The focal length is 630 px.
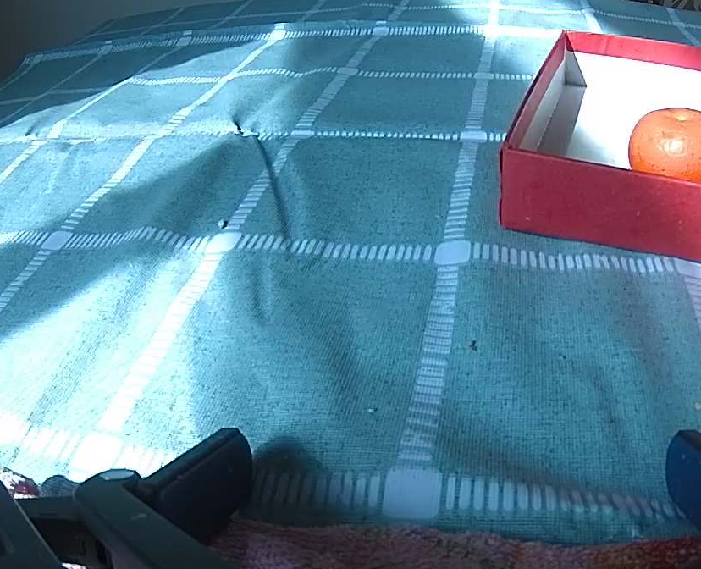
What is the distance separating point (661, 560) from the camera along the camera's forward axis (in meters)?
0.106

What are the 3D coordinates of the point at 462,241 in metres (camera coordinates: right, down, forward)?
(0.041, -0.016, 0.229)

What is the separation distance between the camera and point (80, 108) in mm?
407

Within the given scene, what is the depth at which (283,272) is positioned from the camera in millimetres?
225

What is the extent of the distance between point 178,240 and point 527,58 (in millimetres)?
288

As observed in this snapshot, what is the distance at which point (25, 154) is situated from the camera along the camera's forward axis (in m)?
0.354

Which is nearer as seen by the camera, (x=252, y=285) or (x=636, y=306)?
(x=636, y=306)

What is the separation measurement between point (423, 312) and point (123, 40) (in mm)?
486

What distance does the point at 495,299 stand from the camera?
0.660ft

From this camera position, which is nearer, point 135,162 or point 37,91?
point 135,162

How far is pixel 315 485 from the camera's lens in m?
0.150

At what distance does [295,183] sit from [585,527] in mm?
198

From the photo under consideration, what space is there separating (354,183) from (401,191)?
0.024 m

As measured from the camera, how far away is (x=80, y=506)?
0.090 meters

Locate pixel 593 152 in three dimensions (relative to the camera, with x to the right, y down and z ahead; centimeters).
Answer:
(11.3, -6.3, 27.8)

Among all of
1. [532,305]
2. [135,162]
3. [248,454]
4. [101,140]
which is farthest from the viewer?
[101,140]

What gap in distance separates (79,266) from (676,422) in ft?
0.740

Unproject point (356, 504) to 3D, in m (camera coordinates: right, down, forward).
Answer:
(0.000, 0.052, 0.144)

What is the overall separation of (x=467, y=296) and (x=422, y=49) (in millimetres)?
293

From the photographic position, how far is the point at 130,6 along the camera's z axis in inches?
32.26

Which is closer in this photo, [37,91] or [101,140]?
[101,140]

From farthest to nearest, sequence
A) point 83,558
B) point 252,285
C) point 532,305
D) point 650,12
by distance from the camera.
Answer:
point 650,12
point 252,285
point 532,305
point 83,558

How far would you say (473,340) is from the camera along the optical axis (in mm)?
187
